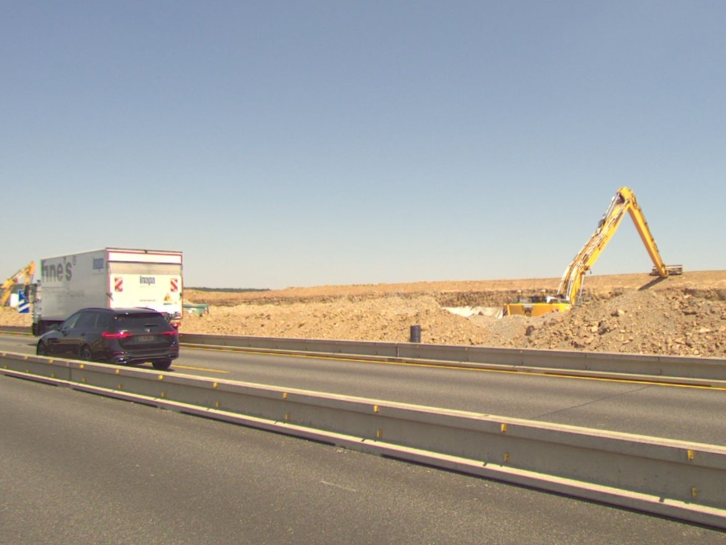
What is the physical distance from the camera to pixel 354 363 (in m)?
16.4

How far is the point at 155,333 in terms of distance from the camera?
13139mm

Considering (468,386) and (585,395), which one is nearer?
(585,395)

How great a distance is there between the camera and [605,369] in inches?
456

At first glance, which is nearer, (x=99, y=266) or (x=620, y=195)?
(x=99, y=266)

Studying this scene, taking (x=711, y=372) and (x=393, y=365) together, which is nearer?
(x=711, y=372)

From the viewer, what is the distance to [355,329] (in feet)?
81.6

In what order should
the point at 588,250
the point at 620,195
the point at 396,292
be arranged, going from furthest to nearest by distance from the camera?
the point at 396,292, the point at 620,195, the point at 588,250

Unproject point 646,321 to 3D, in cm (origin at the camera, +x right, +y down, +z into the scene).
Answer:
(800, 133, 1678)

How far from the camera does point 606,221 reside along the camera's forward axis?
32615mm

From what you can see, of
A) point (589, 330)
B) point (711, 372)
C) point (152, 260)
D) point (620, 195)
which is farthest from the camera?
point (620, 195)

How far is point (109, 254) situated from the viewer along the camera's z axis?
20.7 meters

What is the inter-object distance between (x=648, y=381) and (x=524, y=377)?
2369 mm

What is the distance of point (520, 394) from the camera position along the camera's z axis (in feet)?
32.1

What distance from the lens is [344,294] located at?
203 ft

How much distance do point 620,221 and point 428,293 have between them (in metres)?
22.0

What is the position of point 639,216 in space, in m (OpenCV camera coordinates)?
(16.79, -3.29, 36.16)

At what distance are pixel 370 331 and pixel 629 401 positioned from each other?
16.1m

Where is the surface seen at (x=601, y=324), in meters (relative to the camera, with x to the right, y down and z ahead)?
(7.04, 1.49, 17.58)

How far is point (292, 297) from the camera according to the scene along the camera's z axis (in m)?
68.0

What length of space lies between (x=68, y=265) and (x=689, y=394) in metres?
21.2

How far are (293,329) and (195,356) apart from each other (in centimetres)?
1536

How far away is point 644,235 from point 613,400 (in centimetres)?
3096
